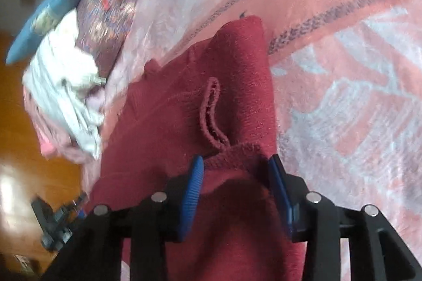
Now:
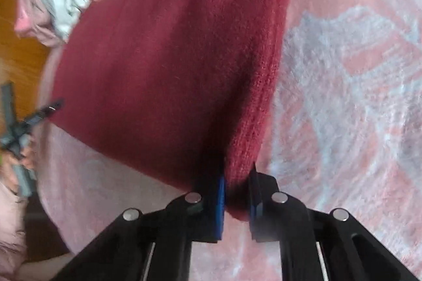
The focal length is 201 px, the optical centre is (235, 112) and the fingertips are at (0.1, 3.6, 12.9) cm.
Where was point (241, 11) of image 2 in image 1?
[235, 126]
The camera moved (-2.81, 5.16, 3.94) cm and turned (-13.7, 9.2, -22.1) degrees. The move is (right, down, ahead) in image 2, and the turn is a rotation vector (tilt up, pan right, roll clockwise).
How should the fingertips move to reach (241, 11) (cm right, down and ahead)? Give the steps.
In image 1: (235, 126)
Lens distortion: too large to triangulate
Depth by eye ≈ 14.3 cm
Right of the camera ≈ 0.4 cm
Down from the camera ≈ -7.9 cm
Offset = (right, down, depth) - fingertips = (0.4, -7.9, 14.3) - (0.1, 3.6, 12.9) = (0.3, -11.5, 1.4) cm
Between the fingers? no
